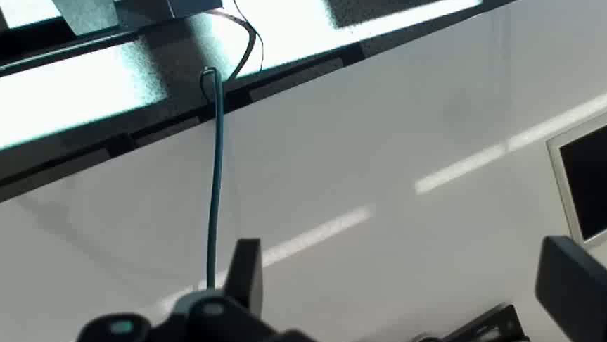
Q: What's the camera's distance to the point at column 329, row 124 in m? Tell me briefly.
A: Estimated at 0.654 m.
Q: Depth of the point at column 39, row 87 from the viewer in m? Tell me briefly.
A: 1.311 m from the camera.
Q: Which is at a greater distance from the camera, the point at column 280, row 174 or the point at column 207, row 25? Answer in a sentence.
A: It would be the point at column 207, row 25.
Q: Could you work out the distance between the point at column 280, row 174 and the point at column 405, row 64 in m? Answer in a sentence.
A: I get 0.218 m.
